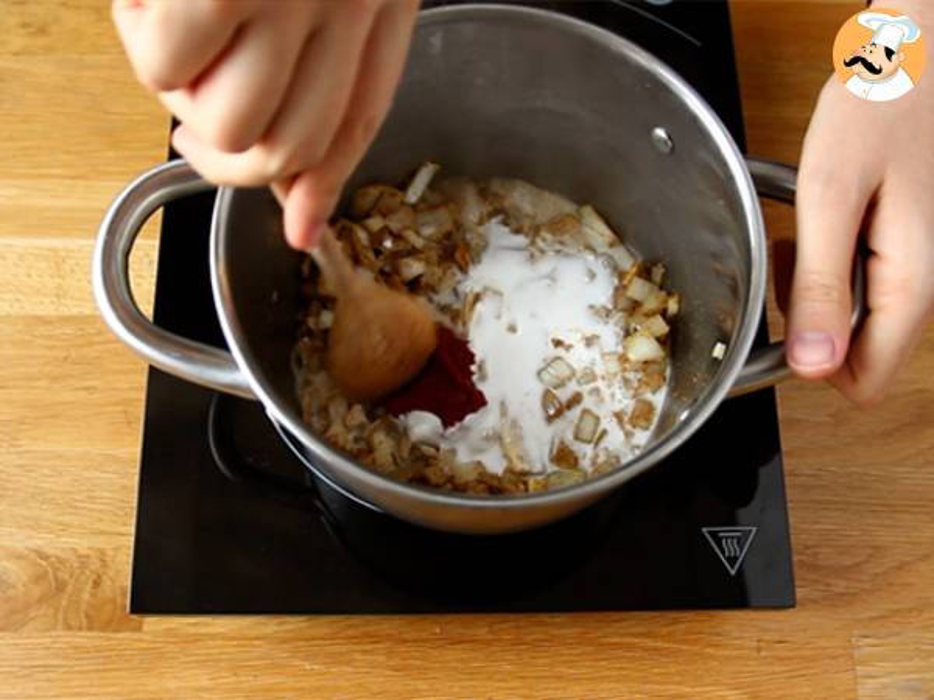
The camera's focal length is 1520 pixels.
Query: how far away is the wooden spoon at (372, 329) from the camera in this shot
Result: about 64.1 centimetres
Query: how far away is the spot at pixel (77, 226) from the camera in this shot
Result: about 71.0 centimetres
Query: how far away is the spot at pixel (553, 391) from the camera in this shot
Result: about 69.5 centimetres
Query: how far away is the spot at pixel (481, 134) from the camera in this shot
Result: about 72.1 centimetres
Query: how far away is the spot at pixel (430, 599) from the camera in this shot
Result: about 64.3 centimetres
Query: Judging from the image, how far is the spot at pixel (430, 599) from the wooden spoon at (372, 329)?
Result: about 11.7 centimetres
